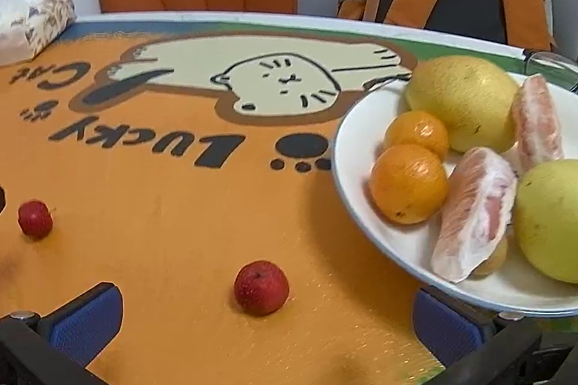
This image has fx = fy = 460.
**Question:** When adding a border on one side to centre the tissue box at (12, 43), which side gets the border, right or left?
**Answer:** left

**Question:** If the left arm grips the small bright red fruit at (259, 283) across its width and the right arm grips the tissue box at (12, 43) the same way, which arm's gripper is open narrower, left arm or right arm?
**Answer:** left arm

